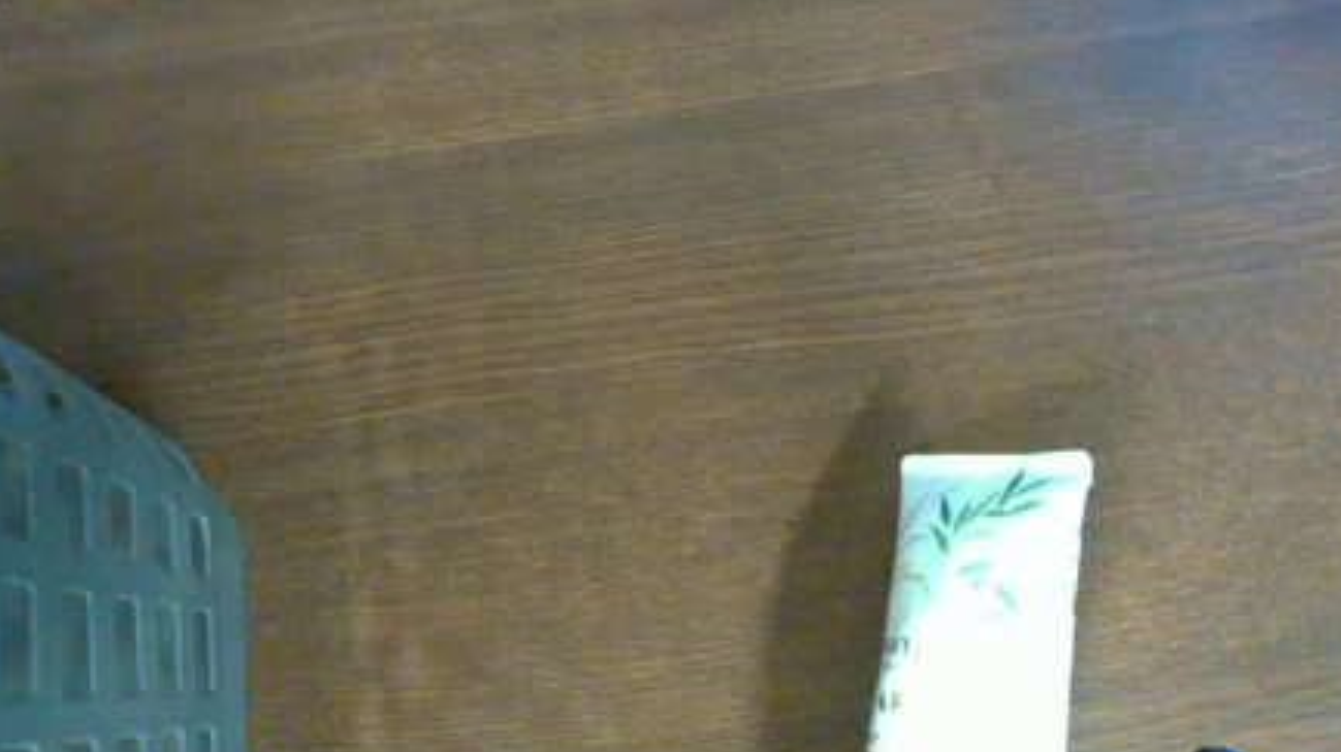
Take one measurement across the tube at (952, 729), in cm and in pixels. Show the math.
Real size ≈ 5.7 cm
Endpoints: (871, 723), (1065, 739)
Size in pixels = √((1065 − 871)² + (739 − 723)²) = 195 px
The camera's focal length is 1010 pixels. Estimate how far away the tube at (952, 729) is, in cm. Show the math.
Depth = focal length × real size ÷ size in pixels = 1010 × 5.7 ÷ 195 = 29.5 cm
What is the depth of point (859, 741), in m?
0.340
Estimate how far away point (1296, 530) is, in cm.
33.9
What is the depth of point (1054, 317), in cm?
36.5
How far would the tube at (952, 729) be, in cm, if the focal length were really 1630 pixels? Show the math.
Depth = focal length × real size ÷ size in pixels = 1630 × 5.7 ÷ 195 = 47.6 cm
